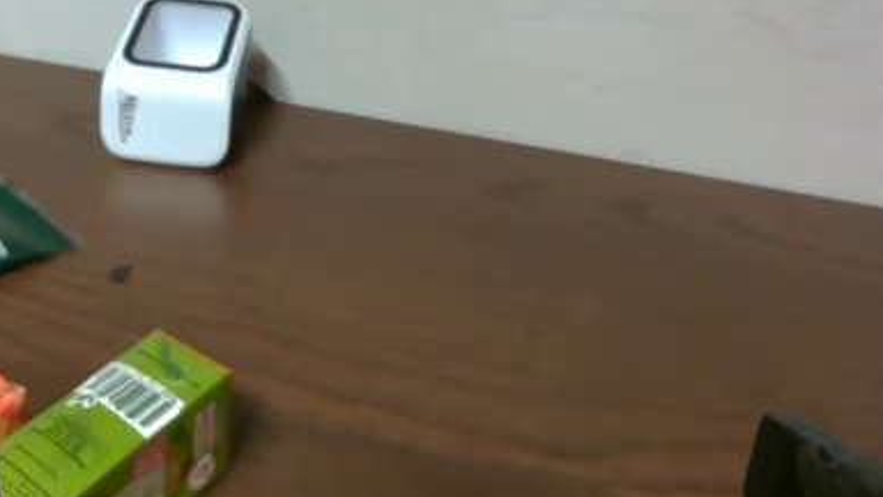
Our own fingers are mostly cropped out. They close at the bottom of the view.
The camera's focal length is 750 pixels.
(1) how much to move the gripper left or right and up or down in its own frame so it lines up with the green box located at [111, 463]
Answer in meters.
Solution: left 0.075 meters, down 0.090 meters
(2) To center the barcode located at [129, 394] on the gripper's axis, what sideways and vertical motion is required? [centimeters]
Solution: left 7.7 centimeters, down 8.6 centimeters
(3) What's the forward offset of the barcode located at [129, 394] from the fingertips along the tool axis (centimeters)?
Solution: about 13.1 centimeters
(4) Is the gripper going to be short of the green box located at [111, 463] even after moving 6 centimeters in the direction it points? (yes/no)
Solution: yes
